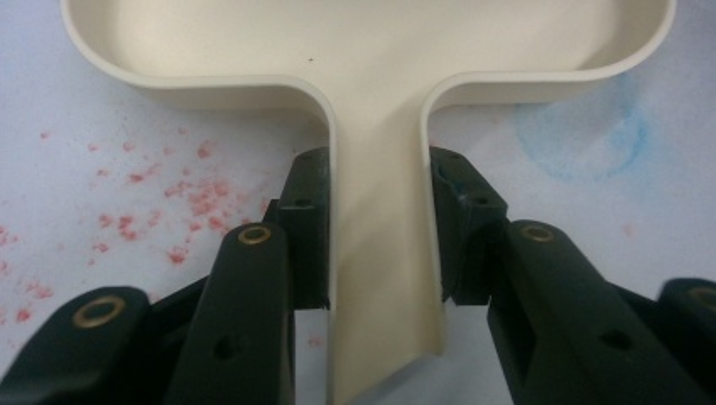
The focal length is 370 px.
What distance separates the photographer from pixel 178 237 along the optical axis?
0.401 ft

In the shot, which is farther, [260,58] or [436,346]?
[260,58]

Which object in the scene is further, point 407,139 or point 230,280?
point 407,139

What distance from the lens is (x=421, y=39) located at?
0.12 metres

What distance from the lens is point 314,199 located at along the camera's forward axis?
7.8cm

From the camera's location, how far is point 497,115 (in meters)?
0.13

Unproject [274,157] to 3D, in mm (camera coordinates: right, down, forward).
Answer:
(-29, -15, 125)

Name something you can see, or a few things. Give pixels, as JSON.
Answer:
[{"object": "faint blue ring", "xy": [581, 137]}]

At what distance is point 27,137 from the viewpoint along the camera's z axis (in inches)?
4.98

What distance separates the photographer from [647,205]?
12.3 cm

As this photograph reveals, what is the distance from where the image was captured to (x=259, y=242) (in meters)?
0.07

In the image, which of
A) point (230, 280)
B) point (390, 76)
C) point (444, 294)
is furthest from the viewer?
point (390, 76)

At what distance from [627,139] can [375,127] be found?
0.09 metres

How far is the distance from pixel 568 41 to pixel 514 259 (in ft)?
0.28

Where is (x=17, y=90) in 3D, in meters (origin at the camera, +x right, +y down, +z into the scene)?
(-0.120, -0.040, 0.129)

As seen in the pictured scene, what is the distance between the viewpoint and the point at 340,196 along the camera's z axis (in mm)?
106

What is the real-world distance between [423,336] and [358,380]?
20mm

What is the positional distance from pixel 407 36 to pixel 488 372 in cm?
11.1
